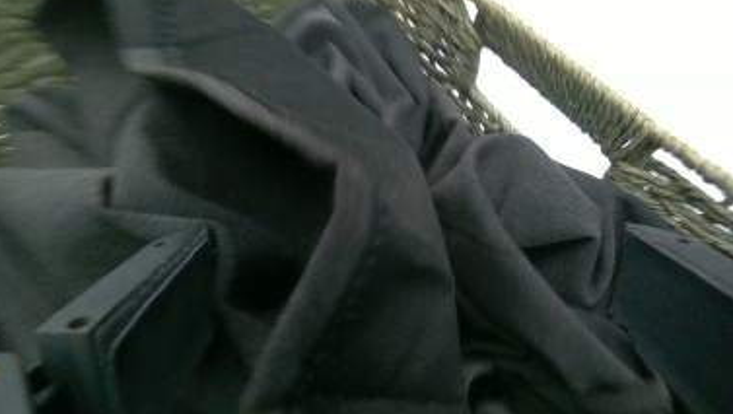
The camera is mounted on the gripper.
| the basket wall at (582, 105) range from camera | 14.9 centimetres |
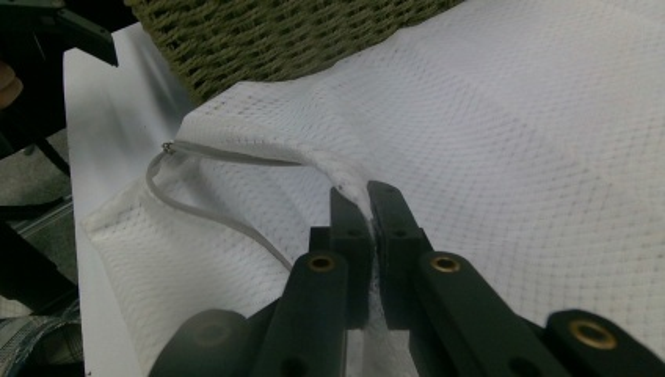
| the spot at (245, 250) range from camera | 19.6 centimetres |
